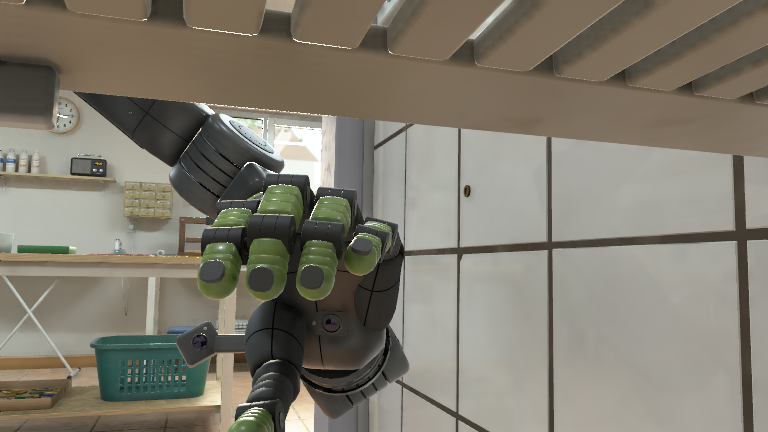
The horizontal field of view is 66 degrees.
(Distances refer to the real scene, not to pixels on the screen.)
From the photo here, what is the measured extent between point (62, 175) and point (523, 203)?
4.883 meters

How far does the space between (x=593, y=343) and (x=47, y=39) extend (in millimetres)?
357

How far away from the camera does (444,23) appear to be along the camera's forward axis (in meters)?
0.124

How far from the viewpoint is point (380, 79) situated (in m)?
0.153

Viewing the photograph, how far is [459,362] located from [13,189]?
5034 millimetres

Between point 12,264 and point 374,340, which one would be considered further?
point 12,264

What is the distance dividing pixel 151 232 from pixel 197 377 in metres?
2.371

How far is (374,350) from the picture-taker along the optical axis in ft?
1.074

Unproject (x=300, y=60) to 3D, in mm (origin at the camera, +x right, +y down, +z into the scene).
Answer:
(-20, -37, 141)

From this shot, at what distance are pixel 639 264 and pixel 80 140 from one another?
520.1cm

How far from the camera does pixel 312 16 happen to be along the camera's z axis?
0.395ft

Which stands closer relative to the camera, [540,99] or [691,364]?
[540,99]

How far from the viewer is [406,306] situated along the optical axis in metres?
0.735

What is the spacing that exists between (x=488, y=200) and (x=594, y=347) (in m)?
0.186

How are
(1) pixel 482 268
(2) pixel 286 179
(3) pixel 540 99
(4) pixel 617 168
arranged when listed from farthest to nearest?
(1) pixel 482 268, (4) pixel 617 168, (2) pixel 286 179, (3) pixel 540 99

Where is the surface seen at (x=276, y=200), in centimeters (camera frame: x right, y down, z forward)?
(-4.0, -0.6, 21.9)

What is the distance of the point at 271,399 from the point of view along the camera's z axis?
249mm

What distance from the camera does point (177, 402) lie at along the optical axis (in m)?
2.775

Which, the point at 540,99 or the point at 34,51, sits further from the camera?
the point at 540,99

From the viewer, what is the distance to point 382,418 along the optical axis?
807mm

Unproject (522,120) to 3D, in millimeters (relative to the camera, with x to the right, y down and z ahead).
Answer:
(43, -30, 185)

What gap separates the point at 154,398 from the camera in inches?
110.70

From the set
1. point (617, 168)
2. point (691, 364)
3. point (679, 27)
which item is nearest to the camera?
point (679, 27)
